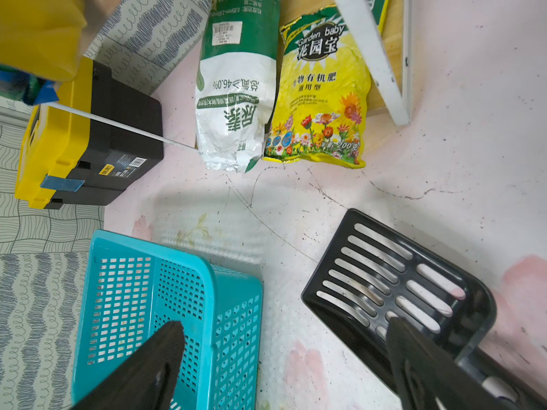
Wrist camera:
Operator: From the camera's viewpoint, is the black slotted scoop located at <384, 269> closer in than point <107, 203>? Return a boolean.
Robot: true
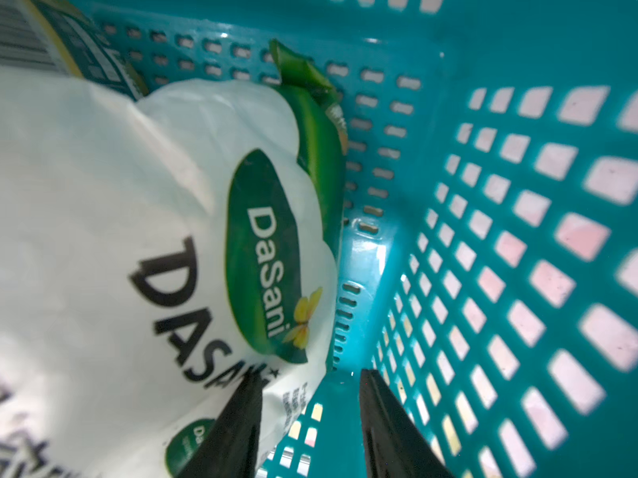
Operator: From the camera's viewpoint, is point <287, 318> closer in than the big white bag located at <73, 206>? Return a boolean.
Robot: false
